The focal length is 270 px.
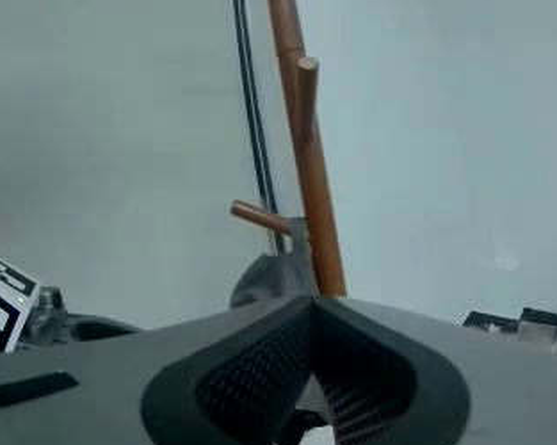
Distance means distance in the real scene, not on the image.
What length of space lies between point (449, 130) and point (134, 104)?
1.21 meters

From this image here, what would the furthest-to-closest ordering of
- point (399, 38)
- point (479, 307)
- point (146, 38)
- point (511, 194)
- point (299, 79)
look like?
point (479, 307)
point (511, 194)
point (399, 38)
point (146, 38)
point (299, 79)

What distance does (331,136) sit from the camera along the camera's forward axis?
621mm

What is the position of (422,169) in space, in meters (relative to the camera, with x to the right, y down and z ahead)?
(0.523, -0.176, 0.876)

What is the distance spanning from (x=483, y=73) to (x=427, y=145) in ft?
1.65

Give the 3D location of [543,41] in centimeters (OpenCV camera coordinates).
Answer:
(107.9, -68.6, 60.5)

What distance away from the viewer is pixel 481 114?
37.46 inches

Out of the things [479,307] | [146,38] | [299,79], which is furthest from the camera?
[479,307]

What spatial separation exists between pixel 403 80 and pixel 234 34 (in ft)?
1.95

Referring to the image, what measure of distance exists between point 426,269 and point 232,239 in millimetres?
718

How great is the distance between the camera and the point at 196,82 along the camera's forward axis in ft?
2.18

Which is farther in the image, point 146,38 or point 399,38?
point 399,38

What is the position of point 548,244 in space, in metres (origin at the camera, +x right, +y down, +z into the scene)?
(1.241, 0.183, 0.910)

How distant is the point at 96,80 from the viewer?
539 millimetres

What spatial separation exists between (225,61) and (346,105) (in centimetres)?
38.0

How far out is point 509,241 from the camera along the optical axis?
1061 millimetres

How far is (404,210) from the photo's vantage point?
82.5cm

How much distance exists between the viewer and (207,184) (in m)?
0.74

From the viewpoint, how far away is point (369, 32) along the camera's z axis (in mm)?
662

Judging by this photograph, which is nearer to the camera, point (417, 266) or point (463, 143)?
point (417, 266)

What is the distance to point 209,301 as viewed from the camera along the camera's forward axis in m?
0.79

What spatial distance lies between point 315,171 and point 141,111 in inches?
21.66

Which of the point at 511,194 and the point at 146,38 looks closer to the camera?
the point at 146,38
